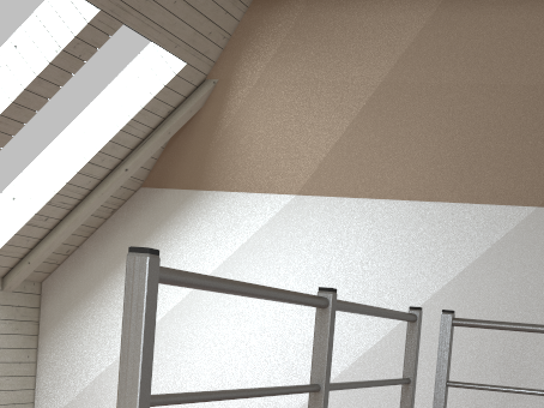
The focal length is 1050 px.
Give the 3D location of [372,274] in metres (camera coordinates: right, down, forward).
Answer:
(0.41, 0.28, 4.35)

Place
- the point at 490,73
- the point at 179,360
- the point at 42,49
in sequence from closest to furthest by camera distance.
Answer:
the point at 42,49 < the point at 490,73 < the point at 179,360

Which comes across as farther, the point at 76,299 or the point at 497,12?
the point at 76,299

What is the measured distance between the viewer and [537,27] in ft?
12.5

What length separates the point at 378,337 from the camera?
14.1 ft

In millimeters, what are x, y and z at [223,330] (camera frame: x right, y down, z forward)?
(-211, 539, 4545)

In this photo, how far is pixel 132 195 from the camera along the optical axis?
15.7ft

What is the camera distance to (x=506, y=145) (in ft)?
13.4

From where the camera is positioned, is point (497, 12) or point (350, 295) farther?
point (350, 295)

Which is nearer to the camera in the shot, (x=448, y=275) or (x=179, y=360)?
(x=448, y=275)

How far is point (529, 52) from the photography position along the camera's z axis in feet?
12.7

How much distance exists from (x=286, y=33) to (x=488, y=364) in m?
1.48

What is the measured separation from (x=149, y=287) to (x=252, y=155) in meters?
3.13

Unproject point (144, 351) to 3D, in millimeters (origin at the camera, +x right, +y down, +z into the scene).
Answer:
(-165, 188, 1366)

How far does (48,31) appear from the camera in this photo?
3.69 metres

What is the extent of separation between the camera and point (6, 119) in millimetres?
3762

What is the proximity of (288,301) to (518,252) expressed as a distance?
8.03 feet

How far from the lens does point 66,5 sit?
3675mm

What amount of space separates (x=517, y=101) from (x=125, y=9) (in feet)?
4.68

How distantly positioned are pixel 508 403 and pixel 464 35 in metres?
1.40

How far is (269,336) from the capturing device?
4.47m

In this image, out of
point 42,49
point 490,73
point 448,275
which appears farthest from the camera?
point 448,275

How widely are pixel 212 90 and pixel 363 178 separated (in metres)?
0.69
